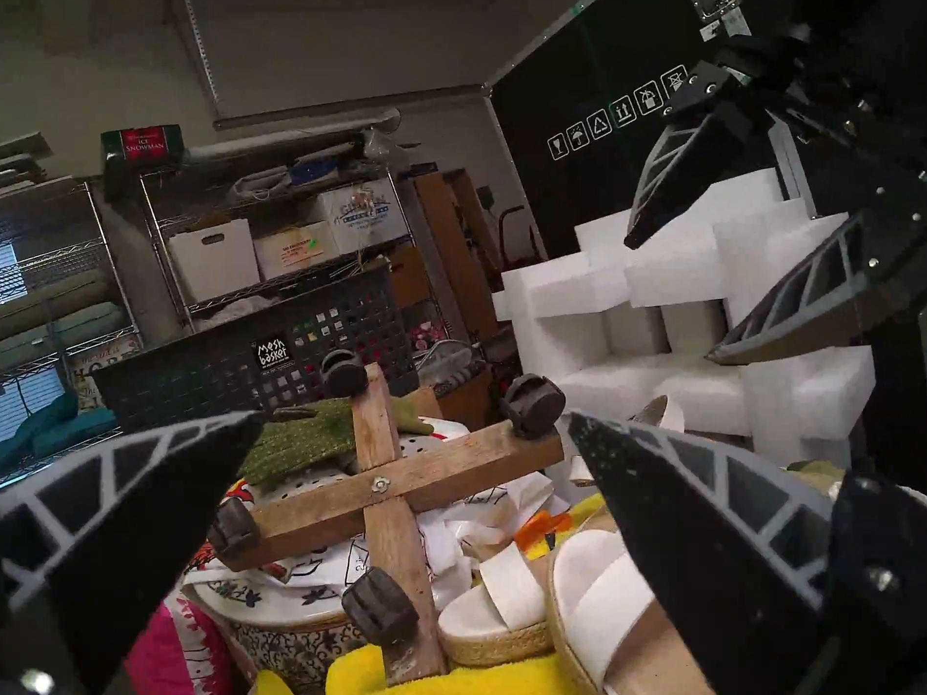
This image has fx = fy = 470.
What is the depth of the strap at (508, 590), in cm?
30.7
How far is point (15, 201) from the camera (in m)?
1.653
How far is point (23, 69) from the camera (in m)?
1.973
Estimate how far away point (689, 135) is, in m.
0.208
